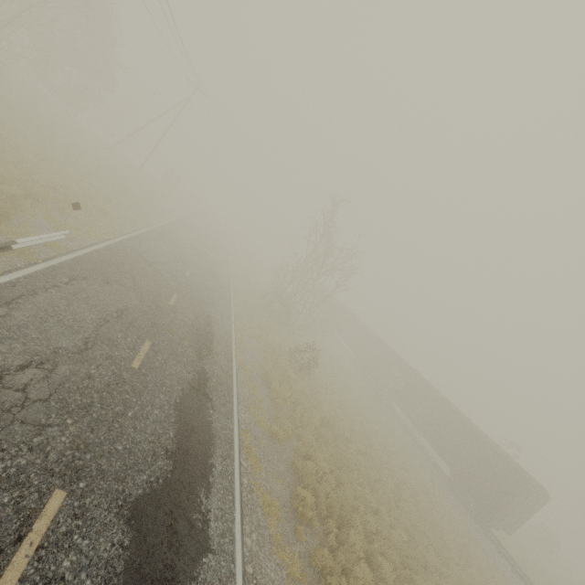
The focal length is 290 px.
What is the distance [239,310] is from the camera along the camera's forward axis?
21047 millimetres

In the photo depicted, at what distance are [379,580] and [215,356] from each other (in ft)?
29.6

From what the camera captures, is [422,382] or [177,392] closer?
[177,392]

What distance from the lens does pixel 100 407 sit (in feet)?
20.0

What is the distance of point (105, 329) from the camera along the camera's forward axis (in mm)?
8180

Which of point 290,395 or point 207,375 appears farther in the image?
point 290,395

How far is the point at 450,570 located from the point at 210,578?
11841mm

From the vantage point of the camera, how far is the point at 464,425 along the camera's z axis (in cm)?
2408

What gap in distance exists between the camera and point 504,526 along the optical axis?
65.3 feet

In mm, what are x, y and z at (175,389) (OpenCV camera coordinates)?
(-3328, 2780, 8352)

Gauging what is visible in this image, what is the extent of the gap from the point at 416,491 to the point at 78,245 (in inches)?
845

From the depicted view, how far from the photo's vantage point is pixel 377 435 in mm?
20438

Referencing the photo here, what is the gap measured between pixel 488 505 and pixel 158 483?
78.5 feet

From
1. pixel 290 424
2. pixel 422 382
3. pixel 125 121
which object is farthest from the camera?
pixel 125 121

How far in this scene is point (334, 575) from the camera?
6875 mm

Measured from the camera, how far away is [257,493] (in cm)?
784

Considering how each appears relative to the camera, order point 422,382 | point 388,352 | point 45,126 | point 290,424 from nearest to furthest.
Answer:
1. point 290,424
2. point 45,126
3. point 422,382
4. point 388,352

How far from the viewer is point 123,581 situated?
4168mm

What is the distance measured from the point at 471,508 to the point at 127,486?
2730 cm

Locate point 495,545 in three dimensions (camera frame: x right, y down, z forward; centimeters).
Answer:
(1331, 1654, 1914)

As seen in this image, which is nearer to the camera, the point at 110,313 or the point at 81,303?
the point at 81,303

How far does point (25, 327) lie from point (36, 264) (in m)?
3.02
